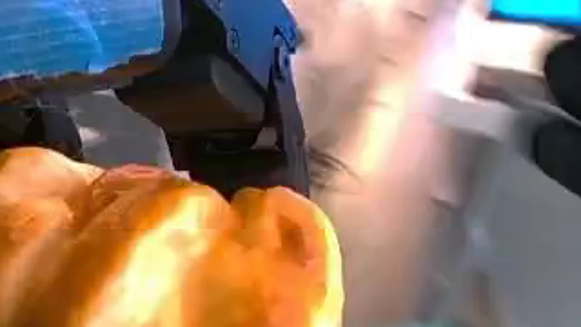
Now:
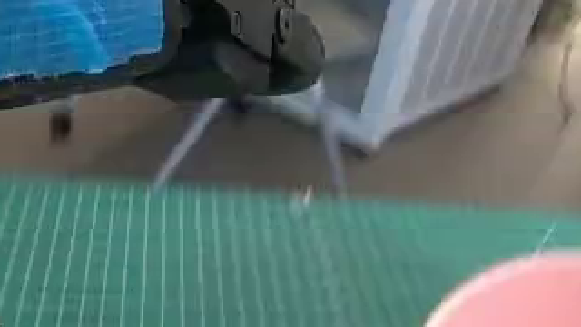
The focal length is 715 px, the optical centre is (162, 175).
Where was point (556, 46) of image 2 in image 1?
[321, 197]
